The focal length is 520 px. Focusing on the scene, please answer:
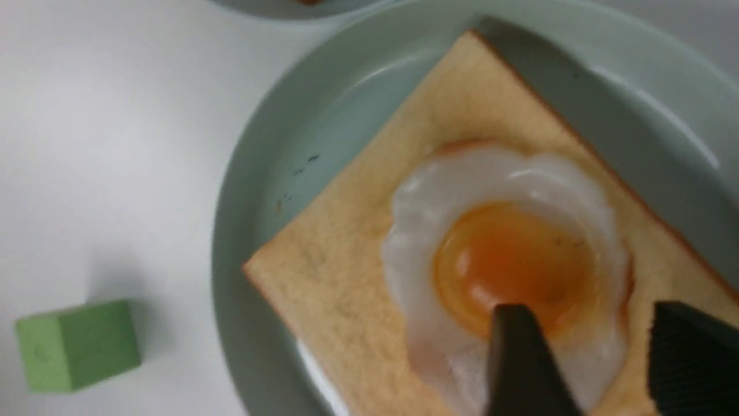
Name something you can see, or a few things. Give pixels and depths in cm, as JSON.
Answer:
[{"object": "orange-yolked white fried egg", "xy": [507, 266], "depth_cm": 14.2}]

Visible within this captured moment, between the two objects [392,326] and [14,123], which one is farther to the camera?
[14,123]

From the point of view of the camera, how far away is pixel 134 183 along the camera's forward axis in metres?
0.239

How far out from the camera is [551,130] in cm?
13.9

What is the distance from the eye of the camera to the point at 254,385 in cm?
20.0

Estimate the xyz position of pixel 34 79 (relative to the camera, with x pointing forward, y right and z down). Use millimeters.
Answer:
(263, -173, -69)

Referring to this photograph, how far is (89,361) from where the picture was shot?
0.763 ft

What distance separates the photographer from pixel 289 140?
191 mm

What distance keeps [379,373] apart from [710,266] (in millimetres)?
101

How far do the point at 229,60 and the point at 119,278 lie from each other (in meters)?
0.120

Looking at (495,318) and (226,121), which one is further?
(226,121)

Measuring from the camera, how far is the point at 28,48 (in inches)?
10.34

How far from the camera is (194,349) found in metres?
0.235

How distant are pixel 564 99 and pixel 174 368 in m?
0.202

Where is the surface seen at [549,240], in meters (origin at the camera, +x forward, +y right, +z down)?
(0.140, 0.045, 0.006)

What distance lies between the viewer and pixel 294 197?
198 millimetres

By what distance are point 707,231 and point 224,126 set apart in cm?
17.2

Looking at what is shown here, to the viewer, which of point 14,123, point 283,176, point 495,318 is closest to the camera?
point 495,318
